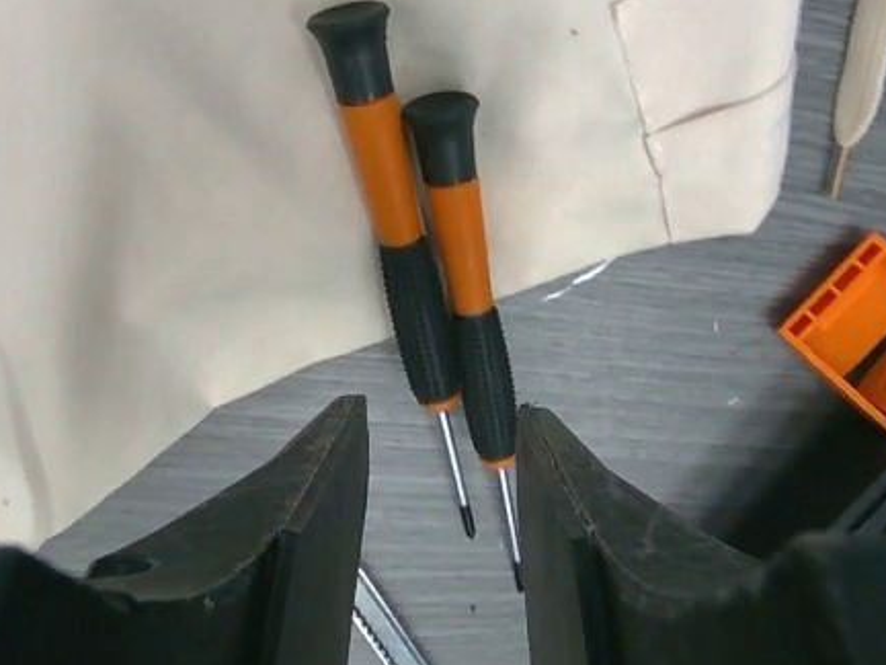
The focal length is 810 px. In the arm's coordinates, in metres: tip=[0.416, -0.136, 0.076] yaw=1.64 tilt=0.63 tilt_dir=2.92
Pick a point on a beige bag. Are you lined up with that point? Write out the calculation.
Beige bag: pixel (60, 138)
Where the gripper would land if it went straight down: (403, 351)
Gap right in the image ≈ -0.065 m
Gap up in the image ≈ 0.049 m
Image right, in the arm's axes = (cos(yaw), sin(yaw)) = (cos(1.64), sin(1.64)) = (-0.069, 0.998)
Image up, in the arm's axes = (-sin(yaw), cos(yaw)) = (-0.998, -0.069)
Move = gap right × image right + gap up × image up = -0.065 × (-0.069, 0.998) + 0.049 × (-0.998, -0.069) = (-0.044, -0.068) m
New position = tip + move = (0.416, -0.136) + (-0.044, -0.068) = (0.372, -0.204) m
Distance to move = √((-0.044)² + (-0.068)²) = 0.081 m
Lined up (within 0.02 m)? 0.081 ≥ 0.02, so no
